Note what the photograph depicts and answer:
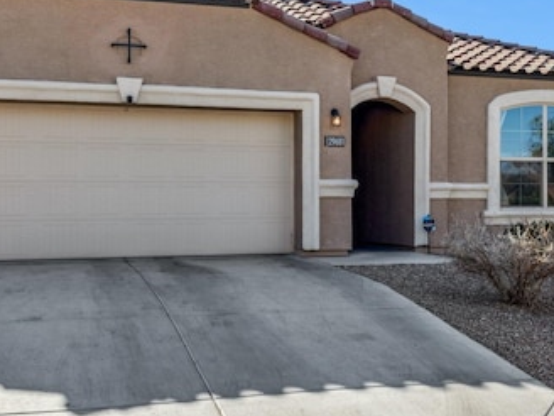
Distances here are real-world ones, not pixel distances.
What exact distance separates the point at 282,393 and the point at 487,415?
5.40ft

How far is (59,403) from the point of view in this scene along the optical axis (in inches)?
243

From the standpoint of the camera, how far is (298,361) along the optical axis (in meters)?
7.34

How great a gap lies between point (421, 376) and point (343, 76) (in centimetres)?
699

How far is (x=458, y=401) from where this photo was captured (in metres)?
6.56

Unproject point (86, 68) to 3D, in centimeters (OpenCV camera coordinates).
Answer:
(-275, -202, 1199)

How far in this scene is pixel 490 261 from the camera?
970 centimetres

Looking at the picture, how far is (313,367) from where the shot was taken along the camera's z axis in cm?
719

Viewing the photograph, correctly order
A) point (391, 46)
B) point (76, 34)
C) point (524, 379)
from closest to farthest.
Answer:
1. point (524, 379)
2. point (76, 34)
3. point (391, 46)

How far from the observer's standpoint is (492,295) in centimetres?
1024

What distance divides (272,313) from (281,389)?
2.22 metres

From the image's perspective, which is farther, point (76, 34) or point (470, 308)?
point (76, 34)

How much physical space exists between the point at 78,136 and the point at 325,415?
7.48m

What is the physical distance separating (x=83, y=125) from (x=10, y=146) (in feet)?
3.50

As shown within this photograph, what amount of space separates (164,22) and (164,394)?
23.9 ft

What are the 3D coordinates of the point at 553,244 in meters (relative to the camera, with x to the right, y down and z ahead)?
(3.40, 0.45, 9.73)

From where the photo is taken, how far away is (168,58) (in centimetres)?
1230

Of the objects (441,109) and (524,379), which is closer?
(524,379)

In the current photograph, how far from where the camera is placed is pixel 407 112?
14455 millimetres

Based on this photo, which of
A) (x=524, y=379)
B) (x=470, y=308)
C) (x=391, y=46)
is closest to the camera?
(x=524, y=379)

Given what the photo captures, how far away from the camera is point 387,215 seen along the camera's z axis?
1541cm

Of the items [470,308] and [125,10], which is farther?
[125,10]

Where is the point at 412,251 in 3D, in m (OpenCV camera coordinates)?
(2.41, 0.76, 14.19)
